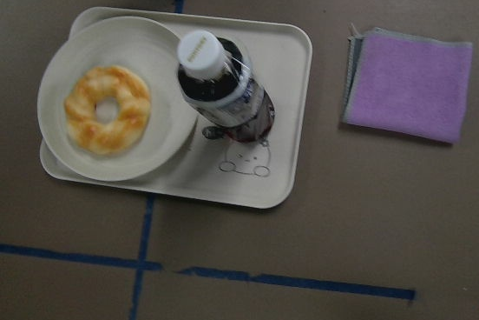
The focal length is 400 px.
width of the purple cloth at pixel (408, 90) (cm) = 12.5
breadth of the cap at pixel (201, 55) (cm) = 3.3
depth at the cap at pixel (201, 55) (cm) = 30.9
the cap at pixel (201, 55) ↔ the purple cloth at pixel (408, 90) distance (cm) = 25.2
